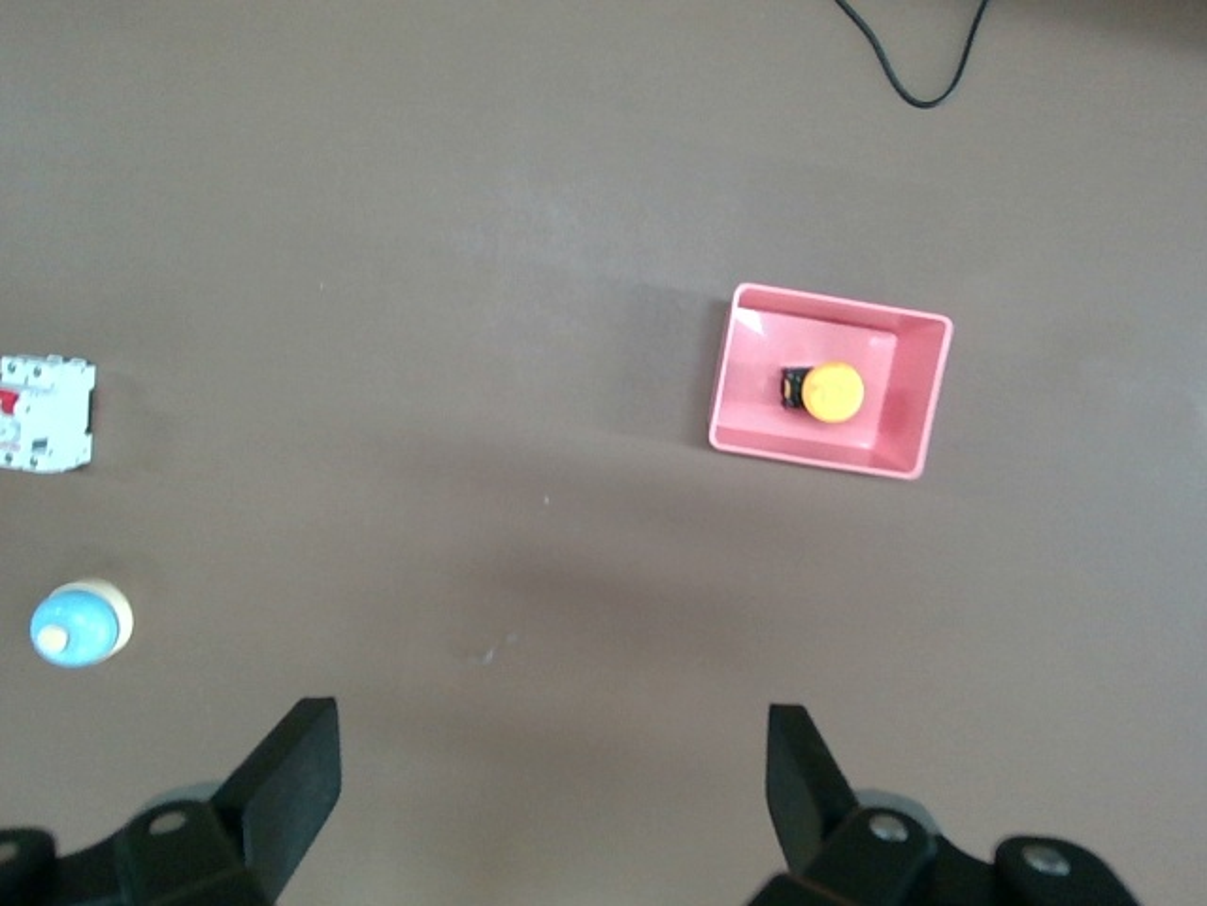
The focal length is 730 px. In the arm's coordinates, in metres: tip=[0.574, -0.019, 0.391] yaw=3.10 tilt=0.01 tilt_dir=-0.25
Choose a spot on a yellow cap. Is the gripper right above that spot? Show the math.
Yellow cap: pixel (832, 391)
Going straight down, the gripper lands at: (594, 475)
Offset right in the image ≈ 0.147 m
Offset up in the image ≈ 0.065 m
Image right, in the arm's axes = (cos(yaw), sin(yaw)) = (cos(3.10), sin(3.10)) = (-0.999, 0.042)
Image up, in the arm's axes = (-sin(yaw), cos(yaw)) = (-0.042, -0.999)
Move = offset right · image right + offset up · image up = 0.147 · (-0.999, 0.042) + 0.065 · (-0.042, -0.999) = (-0.150, -0.059) m
Goal = tip + move = (0.574, -0.019) + (-0.150, -0.059) = (0.424, -0.078) m
Length of the move = √((-0.150)² + (-0.059)²) = 0.161 m
Lined up (within 0.02 m)? 0.161 ≥ 0.02, so no
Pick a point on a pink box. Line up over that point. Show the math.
Pink box: pixel (781, 329)
Going straight down, the gripper lands at: (594, 475)
Offset right in the image ≈ 0.139 m
Offset up in the image ≈ 0.108 m
Image right, in the arm's axes = (cos(yaw), sin(yaw)) = (cos(3.10), sin(3.10)) = (-0.999, 0.042)
Image up, in the arm's axes = (-sin(yaw), cos(yaw)) = (-0.042, -0.999)
Move = offset right · image right + offset up · image up = 0.139 · (-0.999, 0.042) + 0.108 · (-0.042, -0.999) = (-0.143, -0.102) m
Goal = tip + move = (0.574, -0.019) + (-0.143, -0.102) = (0.431, -0.121) m
Length of the move = √((-0.143)² + (-0.102)²) = 0.176 m
Lined up before the move (within 0.02 m)? 0.176 ≥ 0.02, so no
